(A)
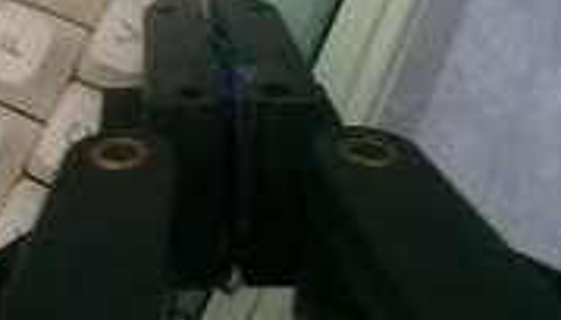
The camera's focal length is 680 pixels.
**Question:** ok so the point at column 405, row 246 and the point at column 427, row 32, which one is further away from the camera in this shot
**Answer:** point at column 427, row 32

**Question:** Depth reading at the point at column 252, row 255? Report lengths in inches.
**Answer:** 3.5

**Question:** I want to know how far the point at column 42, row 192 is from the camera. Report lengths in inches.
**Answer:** 4.2

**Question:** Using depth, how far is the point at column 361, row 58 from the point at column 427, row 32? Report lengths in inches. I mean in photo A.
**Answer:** 1.1

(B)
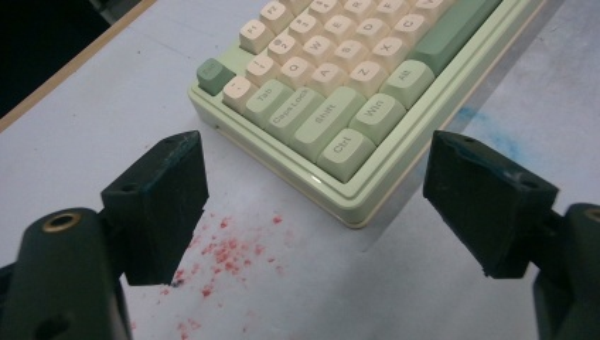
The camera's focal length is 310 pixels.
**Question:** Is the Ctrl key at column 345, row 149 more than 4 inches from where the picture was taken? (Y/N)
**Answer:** Y

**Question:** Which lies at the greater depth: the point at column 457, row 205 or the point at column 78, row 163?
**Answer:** point at column 78, row 163

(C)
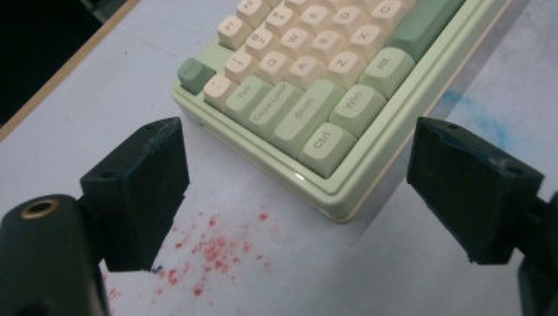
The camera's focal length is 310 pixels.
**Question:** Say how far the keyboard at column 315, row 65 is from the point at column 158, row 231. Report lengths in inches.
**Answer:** 4.4

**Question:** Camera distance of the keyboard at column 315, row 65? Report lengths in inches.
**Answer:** 6.1

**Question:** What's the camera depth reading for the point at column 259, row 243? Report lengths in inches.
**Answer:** 6.1

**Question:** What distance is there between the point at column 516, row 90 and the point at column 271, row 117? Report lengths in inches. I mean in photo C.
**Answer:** 4.5

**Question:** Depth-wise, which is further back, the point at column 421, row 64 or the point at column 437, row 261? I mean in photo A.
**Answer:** point at column 421, row 64

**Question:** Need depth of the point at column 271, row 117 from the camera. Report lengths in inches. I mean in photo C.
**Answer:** 5.9

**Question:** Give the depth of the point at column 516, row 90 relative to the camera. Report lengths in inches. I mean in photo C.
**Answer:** 5.4

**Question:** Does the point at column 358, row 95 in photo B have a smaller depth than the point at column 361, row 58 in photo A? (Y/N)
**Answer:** N

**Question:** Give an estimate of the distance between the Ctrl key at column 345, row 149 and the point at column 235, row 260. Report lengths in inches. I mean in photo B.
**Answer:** 3.1

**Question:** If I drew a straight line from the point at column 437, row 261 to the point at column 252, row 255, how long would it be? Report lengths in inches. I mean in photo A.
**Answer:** 1.2

